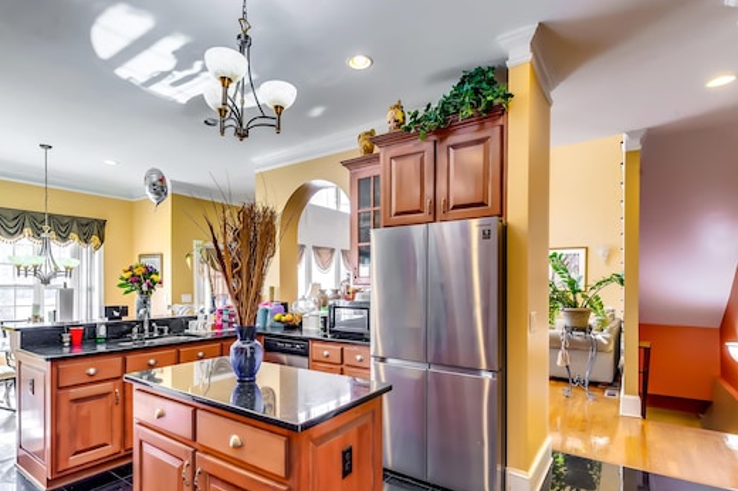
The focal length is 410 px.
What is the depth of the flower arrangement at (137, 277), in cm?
360.9
